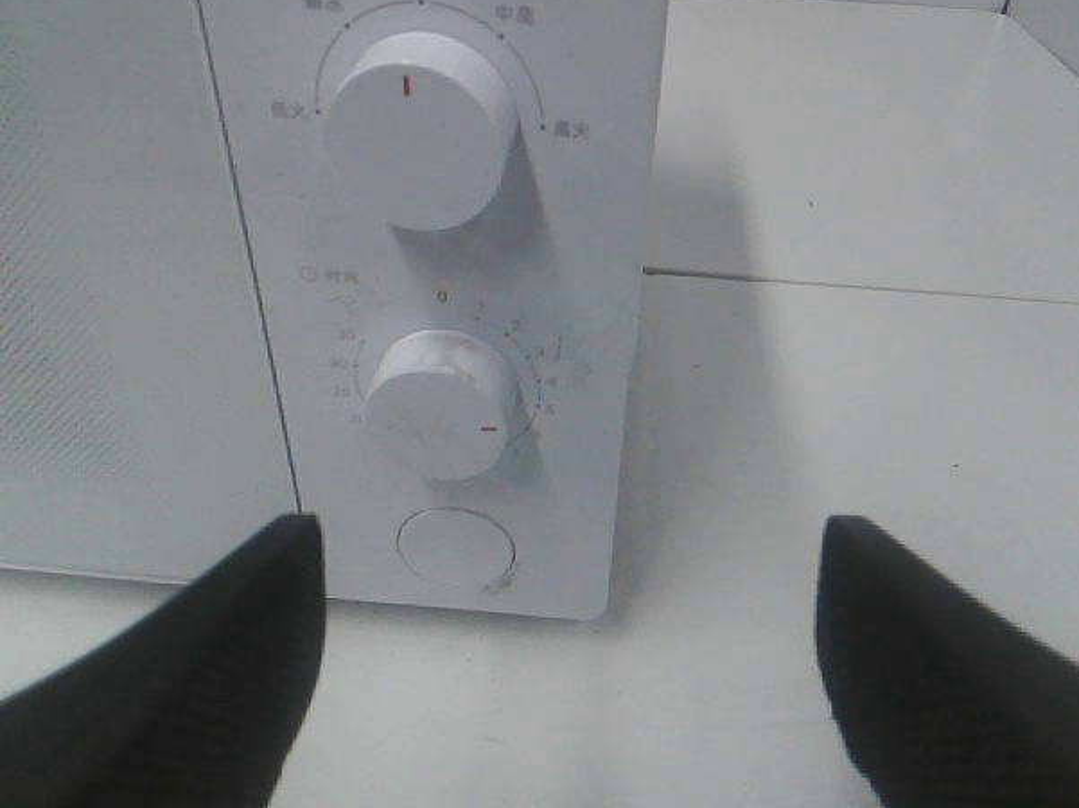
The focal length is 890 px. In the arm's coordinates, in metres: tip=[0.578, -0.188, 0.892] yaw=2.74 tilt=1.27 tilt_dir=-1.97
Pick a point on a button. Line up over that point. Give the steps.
Button: at (453, 546)
Spot straight below the gripper: below the image
Gap right in the image ≈ -0.033 m
Gap up in the image ≈ 0.099 m
Image right, in the arm's axes = (cos(yaw), sin(yaw)) = (cos(2.74), sin(2.74)) = (-0.920, 0.391)
Image up, in the arm's axes = (-sin(yaw), cos(yaw)) = (-0.391, -0.920)
Move = gap right × image right + gap up × image up = -0.033 × (-0.920, 0.391) + 0.099 × (-0.391, -0.920) = (-0.008, -0.104) m
Goal = tip + move = (0.578, -0.188) + (-0.008, -0.104) = (0.570, -0.292) m
Distance to move = √((-0.008)² + (-0.104)²) = 0.104 m
Lined up to begin with (within 0.02 m)? 0.104 ≥ 0.02, so no
